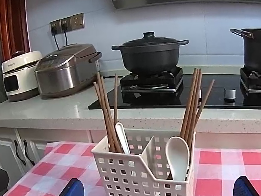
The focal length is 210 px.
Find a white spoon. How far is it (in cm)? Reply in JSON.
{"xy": [178, 156], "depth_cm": 31.3}
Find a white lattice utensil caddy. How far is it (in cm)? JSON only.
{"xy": [146, 182], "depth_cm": 31.1}
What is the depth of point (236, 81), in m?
0.81
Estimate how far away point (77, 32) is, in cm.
109.5
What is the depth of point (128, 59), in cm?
74.3
